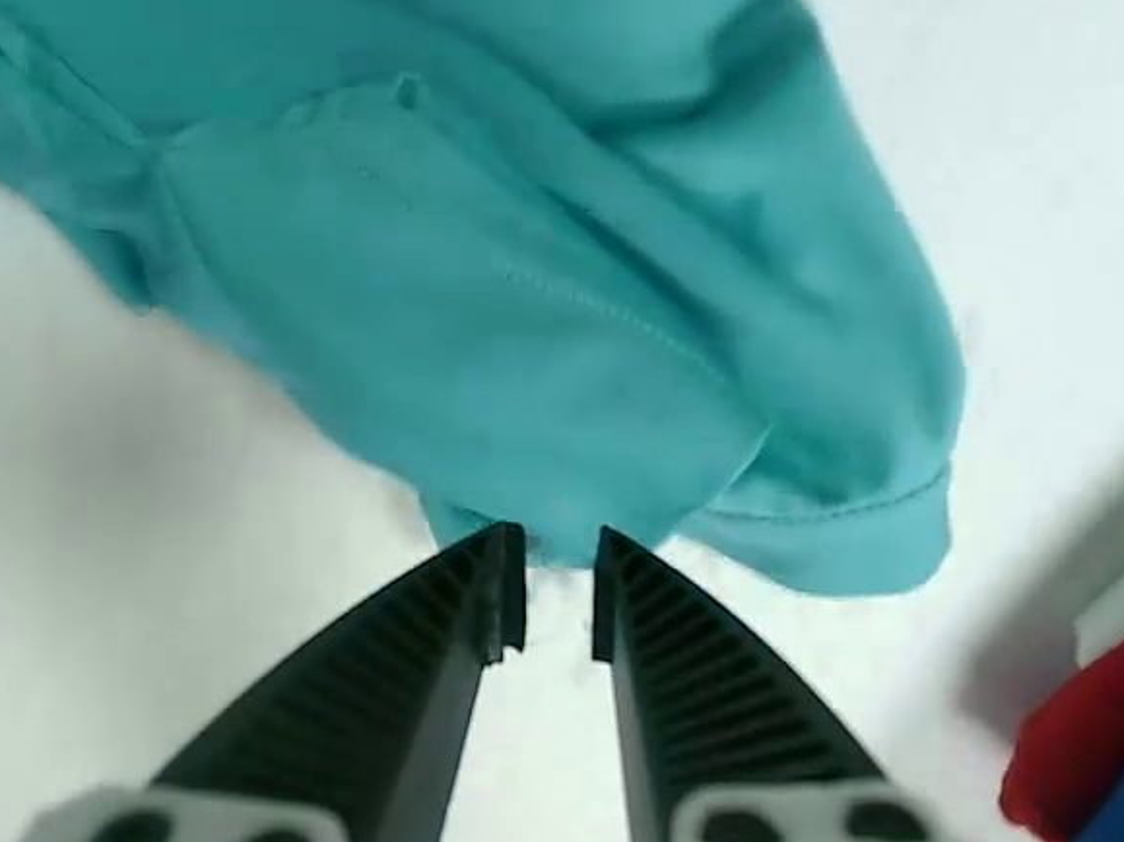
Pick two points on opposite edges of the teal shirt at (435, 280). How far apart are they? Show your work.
True size ≈ 20.3 cm
Edges: (105, 280), (932, 280)
Apparent size = 932 − 105 = 827 px
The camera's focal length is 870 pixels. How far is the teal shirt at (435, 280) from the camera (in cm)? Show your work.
Depth = focal length × true size / apparent size = 870 × 20.3 / 827 = 21.4 cm
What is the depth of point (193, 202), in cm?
20.4
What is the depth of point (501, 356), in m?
0.208
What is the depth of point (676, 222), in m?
0.206
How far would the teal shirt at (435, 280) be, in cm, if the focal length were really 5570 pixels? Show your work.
Depth = focal length × true size / apparent size = 5570 × 20.3 / 827 = 136.7 cm
